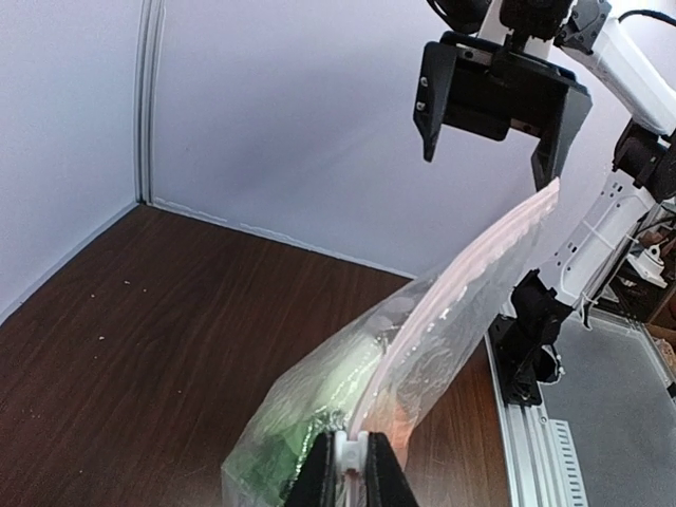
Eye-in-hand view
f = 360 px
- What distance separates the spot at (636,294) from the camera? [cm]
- 97.1 cm from the camera.
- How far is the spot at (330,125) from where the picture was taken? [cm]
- Roughly 58.3 cm.
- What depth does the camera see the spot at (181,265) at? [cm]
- The depth is 53.1 cm.
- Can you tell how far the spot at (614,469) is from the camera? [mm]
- About 367 mm from the camera.
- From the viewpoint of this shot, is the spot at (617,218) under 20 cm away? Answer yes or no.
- No
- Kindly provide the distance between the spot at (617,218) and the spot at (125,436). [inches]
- I'd say 24.7 in.
